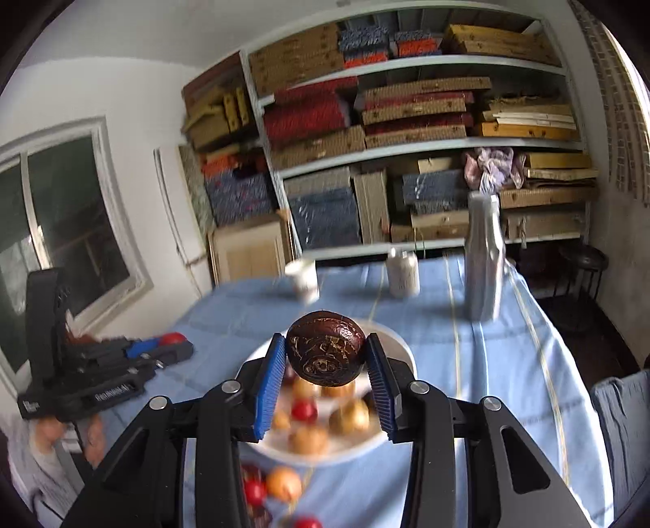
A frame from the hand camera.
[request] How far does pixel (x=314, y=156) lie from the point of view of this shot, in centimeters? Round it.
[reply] Approx. 122 cm.
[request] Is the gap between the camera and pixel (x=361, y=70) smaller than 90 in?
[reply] Yes.
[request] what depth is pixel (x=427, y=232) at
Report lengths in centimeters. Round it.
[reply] Approx. 123 cm.
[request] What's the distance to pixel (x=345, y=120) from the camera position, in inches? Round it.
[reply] Approx. 41 in.
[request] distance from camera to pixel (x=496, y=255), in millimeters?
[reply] Approx. 310 mm.
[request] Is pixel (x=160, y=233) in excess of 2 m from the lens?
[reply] No.
